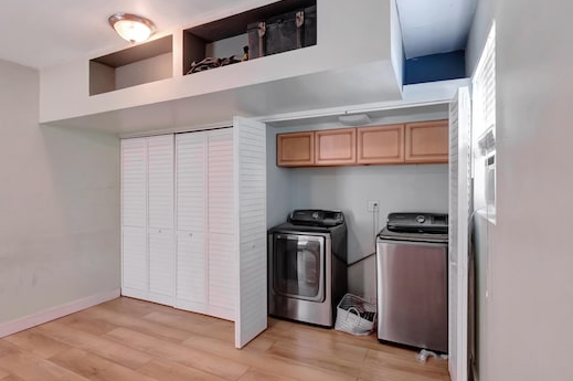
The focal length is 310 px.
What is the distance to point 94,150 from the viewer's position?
3610 mm

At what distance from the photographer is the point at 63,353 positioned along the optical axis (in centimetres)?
259

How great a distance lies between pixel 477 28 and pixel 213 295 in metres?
3.27

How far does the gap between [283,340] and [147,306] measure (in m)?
1.78

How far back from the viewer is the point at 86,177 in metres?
3.54

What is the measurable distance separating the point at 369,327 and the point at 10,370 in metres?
2.96

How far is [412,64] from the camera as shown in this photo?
3019 mm

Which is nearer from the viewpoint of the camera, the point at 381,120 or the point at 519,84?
the point at 519,84

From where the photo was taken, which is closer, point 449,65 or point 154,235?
point 449,65

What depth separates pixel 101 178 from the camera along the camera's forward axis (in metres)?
3.69

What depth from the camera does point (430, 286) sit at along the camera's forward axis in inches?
104

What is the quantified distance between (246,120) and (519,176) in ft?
6.86

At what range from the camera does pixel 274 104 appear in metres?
2.50

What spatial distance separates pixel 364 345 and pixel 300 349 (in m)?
0.56

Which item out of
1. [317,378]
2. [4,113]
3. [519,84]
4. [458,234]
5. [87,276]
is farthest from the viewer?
[87,276]

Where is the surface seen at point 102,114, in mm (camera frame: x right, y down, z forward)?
(-1661, -687, 2680)

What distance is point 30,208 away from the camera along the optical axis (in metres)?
3.05

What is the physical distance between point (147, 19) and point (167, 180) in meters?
1.88

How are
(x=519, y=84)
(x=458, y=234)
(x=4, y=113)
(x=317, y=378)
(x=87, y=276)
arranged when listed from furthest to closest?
(x=87, y=276) > (x=4, y=113) > (x=317, y=378) > (x=458, y=234) > (x=519, y=84)

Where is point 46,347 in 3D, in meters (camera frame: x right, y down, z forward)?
(-2.11, 1.37, 2.69)

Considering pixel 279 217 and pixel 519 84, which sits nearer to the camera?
pixel 519 84

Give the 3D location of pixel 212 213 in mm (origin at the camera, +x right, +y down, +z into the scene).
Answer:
(-811, 246, 3340)

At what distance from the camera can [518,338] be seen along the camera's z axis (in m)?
1.16
